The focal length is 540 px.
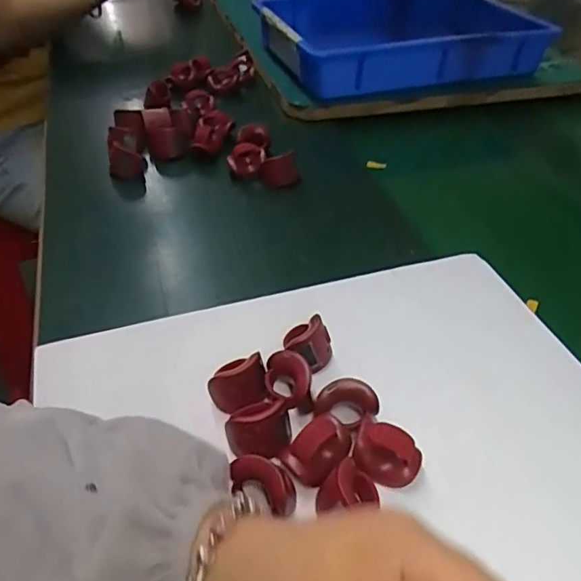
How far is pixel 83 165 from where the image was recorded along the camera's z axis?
0.57 m

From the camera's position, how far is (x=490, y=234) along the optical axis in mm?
1169

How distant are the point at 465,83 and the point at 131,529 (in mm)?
684

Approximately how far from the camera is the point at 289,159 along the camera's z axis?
540mm

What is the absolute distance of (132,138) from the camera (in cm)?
57.4

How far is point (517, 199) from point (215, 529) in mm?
1069

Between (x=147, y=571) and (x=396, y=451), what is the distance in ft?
0.51

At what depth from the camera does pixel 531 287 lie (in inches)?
49.22

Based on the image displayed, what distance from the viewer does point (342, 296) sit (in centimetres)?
45.0

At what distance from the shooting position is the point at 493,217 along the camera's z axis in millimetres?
1137

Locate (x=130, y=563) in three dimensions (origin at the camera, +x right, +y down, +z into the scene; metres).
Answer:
(-0.063, 0.108, 0.215)

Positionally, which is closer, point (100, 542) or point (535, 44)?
point (100, 542)

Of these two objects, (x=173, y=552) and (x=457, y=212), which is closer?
(x=173, y=552)

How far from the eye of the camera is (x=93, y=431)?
0.28 meters

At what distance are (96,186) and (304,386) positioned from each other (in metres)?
0.37

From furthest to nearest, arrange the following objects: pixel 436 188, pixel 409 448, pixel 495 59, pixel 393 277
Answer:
pixel 436 188, pixel 495 59, pixel 393 277, pixel 409 448

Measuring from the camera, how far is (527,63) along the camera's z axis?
0.72 metres

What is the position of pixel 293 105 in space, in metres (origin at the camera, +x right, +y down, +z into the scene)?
(0.004, -0.224, 0.645)

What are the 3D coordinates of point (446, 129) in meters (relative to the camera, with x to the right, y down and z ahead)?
(0.221, -0.228, 0.755)

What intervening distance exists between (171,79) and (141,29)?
52.2 centimetres

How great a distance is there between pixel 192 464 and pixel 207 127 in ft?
1.36

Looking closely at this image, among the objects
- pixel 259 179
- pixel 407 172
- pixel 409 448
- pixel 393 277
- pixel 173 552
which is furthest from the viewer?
pixel 407 172

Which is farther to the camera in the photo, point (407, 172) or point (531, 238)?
point (531, 238)
